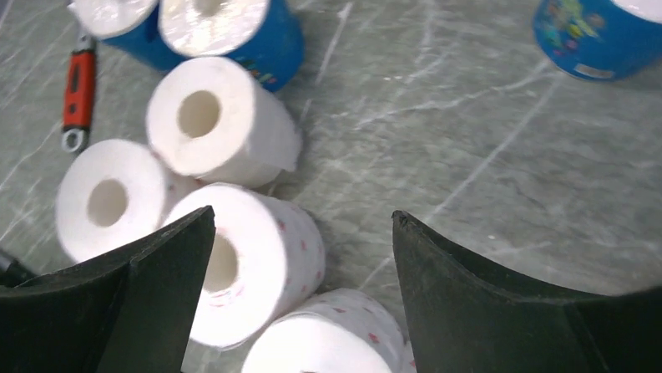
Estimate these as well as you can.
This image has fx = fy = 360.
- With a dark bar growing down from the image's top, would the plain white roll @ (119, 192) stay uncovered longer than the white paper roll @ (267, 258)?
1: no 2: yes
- 1
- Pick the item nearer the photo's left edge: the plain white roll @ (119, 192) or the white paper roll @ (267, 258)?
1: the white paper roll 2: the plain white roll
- 2
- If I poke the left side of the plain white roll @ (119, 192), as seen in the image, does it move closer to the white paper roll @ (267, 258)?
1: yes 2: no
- 1
